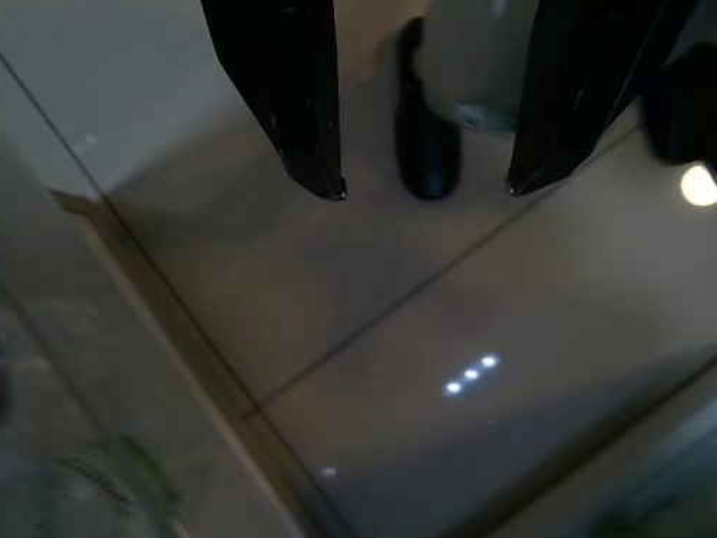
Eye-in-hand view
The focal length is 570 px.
The depth of pixel 515,225 is 63.7 centimetres.
Of pixel 145,497 and pixel 630,494, the camera is farther from pixel 630,494.
The distance between the camera and pixel 366,326 comes out to 64.0 centimetres.
From the viewpoint of this photo, pixel 88,178 is 63.2 centimetres away.
Seen from the camera, pixel 202,326 lies at a depth of 63.9 centimetres.
